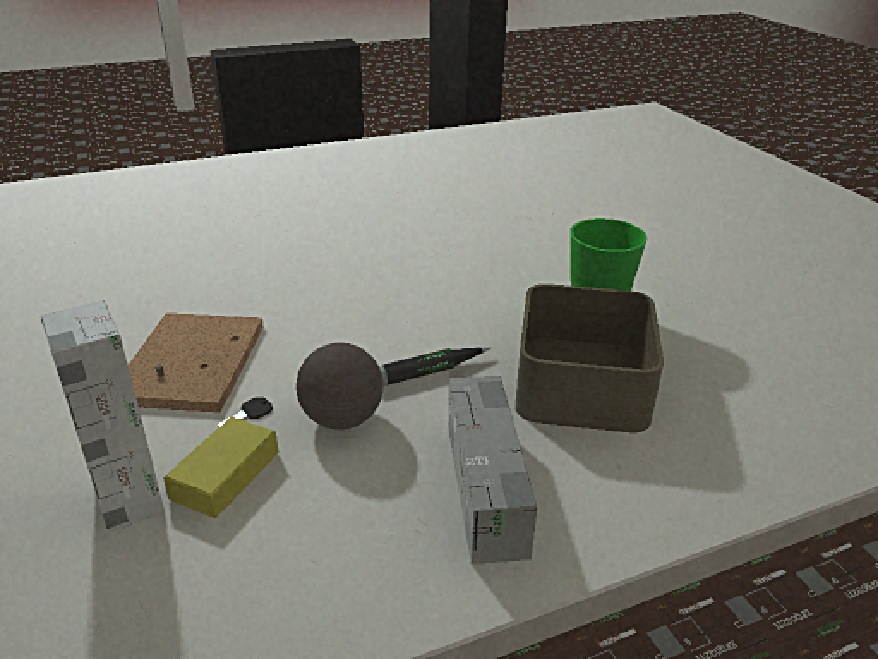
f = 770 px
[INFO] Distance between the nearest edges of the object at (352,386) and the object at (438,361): 1.5 centimetres
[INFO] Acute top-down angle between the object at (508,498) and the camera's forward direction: 6 deg
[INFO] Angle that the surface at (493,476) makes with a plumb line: 90 deg
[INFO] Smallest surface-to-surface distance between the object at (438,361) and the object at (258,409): 8.3 centimetres
